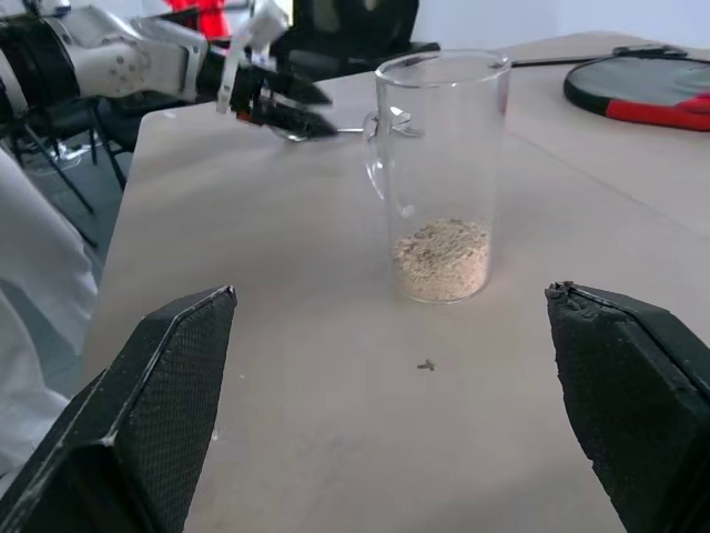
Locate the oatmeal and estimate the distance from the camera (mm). column 440, row 257, 235 mm
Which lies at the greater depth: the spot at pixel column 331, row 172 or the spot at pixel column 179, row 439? spot at pixel column 331, row 172
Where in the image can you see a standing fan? Not in view
